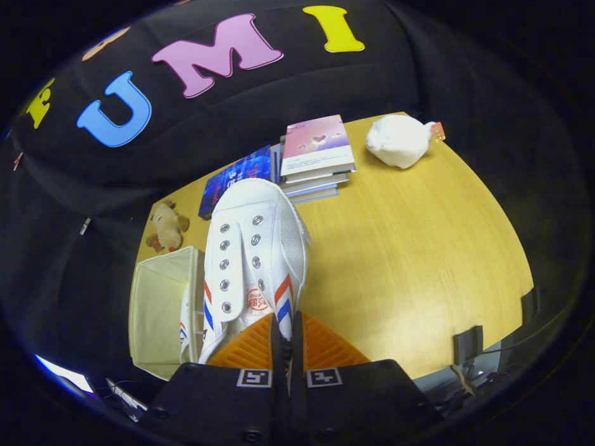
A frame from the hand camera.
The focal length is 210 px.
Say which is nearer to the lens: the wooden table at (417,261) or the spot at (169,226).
the wooden table at (417,261)

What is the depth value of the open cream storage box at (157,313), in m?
around 0.332 meters

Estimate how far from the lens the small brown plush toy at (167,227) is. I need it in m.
around 0.577 meters

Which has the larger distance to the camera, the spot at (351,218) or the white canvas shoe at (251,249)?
the spot at (351,218)

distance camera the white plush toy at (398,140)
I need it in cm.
around 39.3 centimeters

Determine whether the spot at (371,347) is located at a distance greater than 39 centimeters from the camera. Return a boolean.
false

